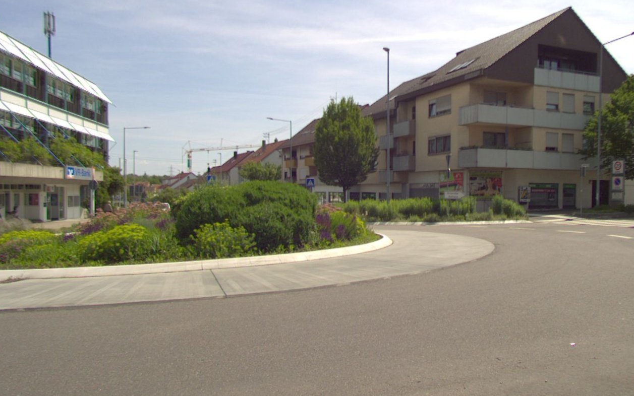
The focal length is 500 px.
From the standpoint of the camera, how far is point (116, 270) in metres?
10.3

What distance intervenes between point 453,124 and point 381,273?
28225mm

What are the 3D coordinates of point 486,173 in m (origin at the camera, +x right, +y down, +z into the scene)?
(12.21, -1.72, 35.50)

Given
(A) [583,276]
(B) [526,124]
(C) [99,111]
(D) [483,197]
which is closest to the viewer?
(A) [583,276]

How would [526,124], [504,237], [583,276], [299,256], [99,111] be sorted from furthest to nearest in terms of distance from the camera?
[99,111] → [526,124] → [504,237] → [299,256] → [583,276]

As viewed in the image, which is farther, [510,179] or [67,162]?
[67,162]

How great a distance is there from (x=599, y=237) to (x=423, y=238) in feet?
19.5

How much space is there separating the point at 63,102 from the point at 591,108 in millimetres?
44191

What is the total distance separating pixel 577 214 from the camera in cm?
3010

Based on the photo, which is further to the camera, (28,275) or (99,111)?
(99,111)

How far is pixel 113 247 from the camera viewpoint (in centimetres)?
1138

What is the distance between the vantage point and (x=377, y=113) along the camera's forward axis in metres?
45.6

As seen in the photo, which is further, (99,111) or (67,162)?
(99,111)

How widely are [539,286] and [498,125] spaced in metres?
28.2

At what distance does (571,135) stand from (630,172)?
183 inches

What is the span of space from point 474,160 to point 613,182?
1454 centimetres

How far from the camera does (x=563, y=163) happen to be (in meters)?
34.5

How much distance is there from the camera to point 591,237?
54.7 ft

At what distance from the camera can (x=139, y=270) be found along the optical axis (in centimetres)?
1030

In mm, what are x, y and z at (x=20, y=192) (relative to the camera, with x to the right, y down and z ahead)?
(-20320, -360, 35775)

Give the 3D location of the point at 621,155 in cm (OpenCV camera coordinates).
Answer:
(2023, -272, 3232)

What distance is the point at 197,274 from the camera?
32.1ft

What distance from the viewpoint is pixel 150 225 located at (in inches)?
496
